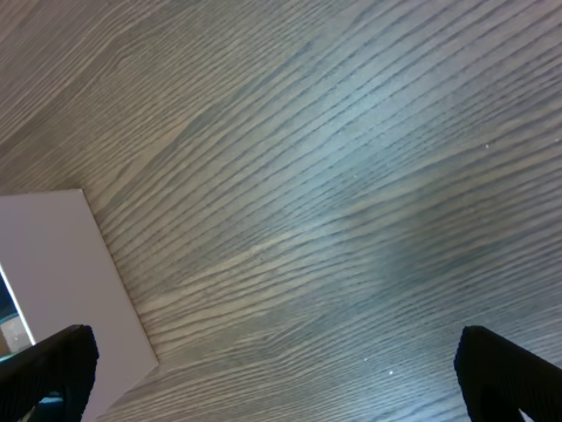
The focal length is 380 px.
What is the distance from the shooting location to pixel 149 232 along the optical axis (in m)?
0.344

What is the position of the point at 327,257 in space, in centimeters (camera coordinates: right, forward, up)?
(3.6, 30.0, -3.6)

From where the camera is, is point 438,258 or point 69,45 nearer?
point 438,258

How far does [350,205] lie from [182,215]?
0.480ft

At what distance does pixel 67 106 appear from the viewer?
13.94 inches

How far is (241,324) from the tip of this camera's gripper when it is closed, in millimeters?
244

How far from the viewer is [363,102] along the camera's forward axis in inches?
10.94

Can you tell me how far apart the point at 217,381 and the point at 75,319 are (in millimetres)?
134

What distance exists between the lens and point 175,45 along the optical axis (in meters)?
0.315

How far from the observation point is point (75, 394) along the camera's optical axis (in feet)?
0.283

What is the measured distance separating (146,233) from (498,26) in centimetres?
31.5

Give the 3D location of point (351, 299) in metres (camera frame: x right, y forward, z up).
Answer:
(0.055, 0.298, -0.069)

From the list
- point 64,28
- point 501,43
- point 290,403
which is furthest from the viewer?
point 64,28

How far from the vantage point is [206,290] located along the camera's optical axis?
334 mm

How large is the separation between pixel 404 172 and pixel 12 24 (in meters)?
0.396

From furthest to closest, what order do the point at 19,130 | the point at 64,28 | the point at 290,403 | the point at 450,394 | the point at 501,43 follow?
the point at 19,130, the point at 64,28, the point at 290,403, the point at 450,394, the point at 501,43

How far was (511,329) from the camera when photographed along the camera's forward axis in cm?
26.9

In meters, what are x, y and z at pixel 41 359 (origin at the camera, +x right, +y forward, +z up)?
(-0.048, 0.074, -0.030)

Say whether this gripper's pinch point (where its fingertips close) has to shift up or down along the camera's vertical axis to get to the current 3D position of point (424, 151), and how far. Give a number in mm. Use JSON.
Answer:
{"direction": "up", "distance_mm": 76}

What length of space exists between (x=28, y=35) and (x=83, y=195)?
0.164m

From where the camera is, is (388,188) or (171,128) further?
(171,128)

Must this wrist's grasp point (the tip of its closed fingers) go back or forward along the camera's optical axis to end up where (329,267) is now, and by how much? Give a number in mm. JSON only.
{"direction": "forward", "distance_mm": 205}

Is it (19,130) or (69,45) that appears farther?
(19,130)

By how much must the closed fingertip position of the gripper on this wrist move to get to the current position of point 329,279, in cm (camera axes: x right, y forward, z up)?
(4.1, 20.6, -2.0)

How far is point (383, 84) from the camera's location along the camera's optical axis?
27.3 cm

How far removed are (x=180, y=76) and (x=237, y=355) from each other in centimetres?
24.5

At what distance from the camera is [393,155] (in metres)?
0.277
